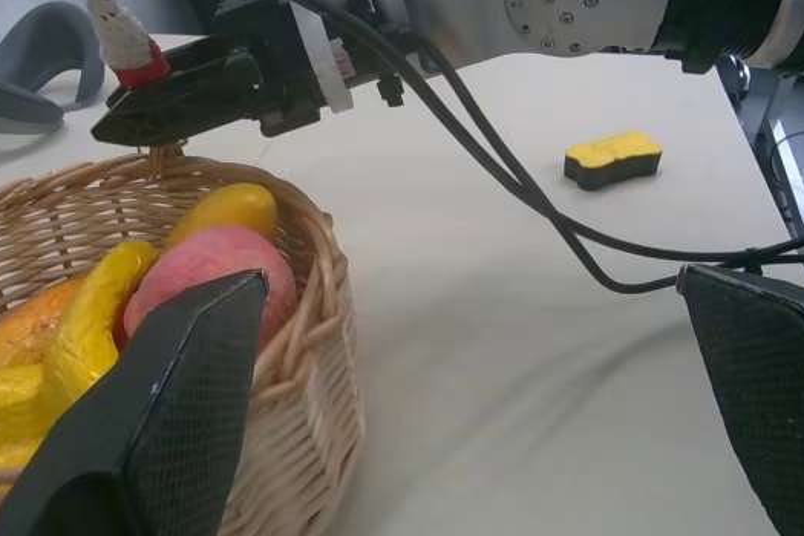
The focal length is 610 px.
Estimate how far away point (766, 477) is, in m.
0.078
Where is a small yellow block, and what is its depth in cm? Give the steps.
Pixel: (614, 158)
Endpoints: (564, 172), (662, 149)
Size in pixels = sqrt((662 - 564)^2 + (172 - 149)^2) = 101 px
Real size: about 7.2 cm
Depth = focal length * real size / size in pixels = 610 * 7.2 / 101 = 43.5 cm
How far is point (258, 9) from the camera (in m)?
0.239
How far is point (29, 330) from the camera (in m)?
0.266
